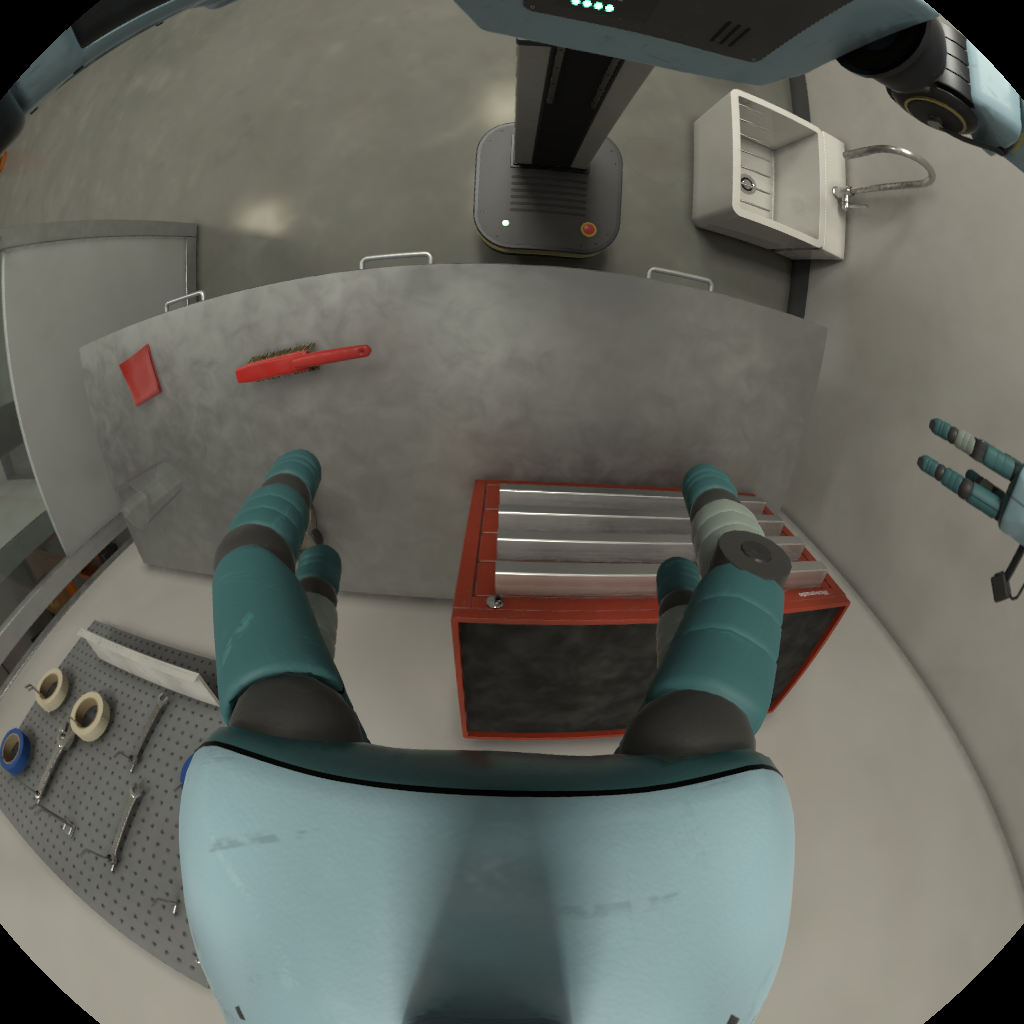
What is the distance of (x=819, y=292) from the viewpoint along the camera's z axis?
3.293 feet

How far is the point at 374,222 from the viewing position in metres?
1.098

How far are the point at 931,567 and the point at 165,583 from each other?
7.061ft

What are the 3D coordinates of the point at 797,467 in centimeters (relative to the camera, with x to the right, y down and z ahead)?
(112.3, -17.5, 127.1)

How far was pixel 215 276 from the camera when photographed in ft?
3.691

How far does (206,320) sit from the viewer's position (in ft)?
1.826

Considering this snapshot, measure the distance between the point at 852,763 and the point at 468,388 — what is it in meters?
1.062

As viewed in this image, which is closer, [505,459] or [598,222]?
[505,459]

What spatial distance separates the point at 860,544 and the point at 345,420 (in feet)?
4.847

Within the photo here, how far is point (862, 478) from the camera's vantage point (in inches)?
36.23

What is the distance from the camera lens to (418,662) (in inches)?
29.24

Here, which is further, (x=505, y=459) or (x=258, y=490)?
(x=505, y=459)

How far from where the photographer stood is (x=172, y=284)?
0.985 m

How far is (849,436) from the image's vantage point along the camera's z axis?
0.973m

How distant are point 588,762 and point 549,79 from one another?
2.731 feet

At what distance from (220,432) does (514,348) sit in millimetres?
641

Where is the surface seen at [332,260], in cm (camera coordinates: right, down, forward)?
(-66.7, -93.4, 116.0)

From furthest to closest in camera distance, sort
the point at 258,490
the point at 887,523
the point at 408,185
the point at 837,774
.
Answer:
1. the point at 408,185
2. the point at 887,523
3. the point at 837,774
4. the point at 258,490

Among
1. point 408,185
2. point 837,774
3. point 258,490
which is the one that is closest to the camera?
point 258,490

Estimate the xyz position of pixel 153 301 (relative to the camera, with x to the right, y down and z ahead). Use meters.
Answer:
(-1.373, -0.806, 0.914)

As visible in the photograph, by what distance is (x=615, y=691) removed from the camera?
52.9 centimetres

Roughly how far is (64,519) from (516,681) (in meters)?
1.447

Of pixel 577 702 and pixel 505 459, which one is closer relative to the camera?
pixel 577 702
